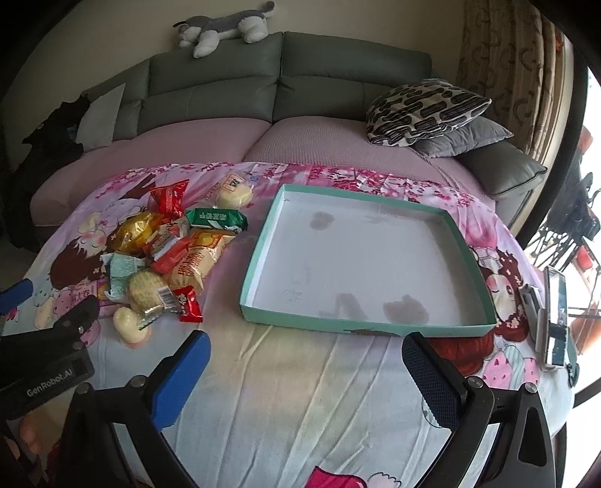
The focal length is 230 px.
The grey sofa located at (233, 86) closer than 72 inches to the lens? Reply YES or NO. YES.
distance from camera to the shallow teal box lid located at (331, 322)? 8.4 inches.
Which of these is closer to the viewer: the point at (315, 428) or the point at (388, 245)? The point at (315, 428).
Give the depth of the point at (240, 140) relative to the camera. 26.8 inches.
More than 3.7 inches between the camera and the point at (298, 341)? Reply YES or NO. YES.
